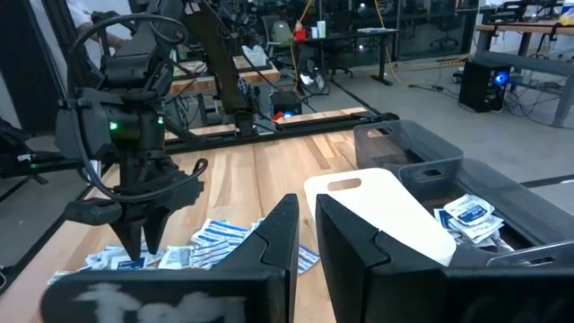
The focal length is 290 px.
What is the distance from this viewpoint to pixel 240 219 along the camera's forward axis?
0.51m

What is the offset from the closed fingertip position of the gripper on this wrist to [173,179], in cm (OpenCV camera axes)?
(-15.4, 0.6, 26.7)

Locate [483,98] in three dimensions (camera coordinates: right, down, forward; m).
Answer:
(2.108, -0.663, 3.065)

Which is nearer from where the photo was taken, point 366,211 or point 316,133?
point 366,211

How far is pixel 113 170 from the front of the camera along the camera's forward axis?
73.9 cm

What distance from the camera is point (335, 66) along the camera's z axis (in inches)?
181.42

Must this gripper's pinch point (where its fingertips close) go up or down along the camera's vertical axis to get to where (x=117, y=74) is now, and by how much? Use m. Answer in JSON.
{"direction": "up", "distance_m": 0.125}

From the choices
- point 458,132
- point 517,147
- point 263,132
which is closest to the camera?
point 263,132

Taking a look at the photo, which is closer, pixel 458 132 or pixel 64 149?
pixel 64 149

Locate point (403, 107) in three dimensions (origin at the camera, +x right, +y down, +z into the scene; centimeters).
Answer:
(143.8, -65.2, 354.5)

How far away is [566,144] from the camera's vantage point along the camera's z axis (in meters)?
2.38

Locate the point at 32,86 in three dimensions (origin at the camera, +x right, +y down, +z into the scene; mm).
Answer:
(-2243, -659, 2567)

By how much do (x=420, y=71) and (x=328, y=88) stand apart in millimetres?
1684

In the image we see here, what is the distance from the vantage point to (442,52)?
4633 millimetres

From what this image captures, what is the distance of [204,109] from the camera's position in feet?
8.92

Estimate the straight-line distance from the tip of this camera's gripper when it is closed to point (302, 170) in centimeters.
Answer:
53.8

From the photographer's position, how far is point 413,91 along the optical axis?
161.29 inches

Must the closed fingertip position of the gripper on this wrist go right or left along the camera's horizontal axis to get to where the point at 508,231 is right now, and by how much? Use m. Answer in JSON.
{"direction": "right", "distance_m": 0.305}

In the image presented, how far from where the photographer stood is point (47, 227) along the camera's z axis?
1.783ft

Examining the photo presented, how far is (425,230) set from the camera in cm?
33.8

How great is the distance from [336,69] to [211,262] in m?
4.86

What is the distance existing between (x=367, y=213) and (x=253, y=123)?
1.627 feet

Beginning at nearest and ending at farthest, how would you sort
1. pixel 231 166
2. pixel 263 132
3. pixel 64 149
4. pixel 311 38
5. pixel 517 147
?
pixel 64 149
pixel 231 166
pixel 263 132
pixel 517 147
pixel 311 38

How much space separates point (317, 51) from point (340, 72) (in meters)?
0.81

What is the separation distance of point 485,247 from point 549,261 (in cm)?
8.2

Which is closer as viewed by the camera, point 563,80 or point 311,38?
point 563,80

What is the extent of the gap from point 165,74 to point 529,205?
507 millimetres
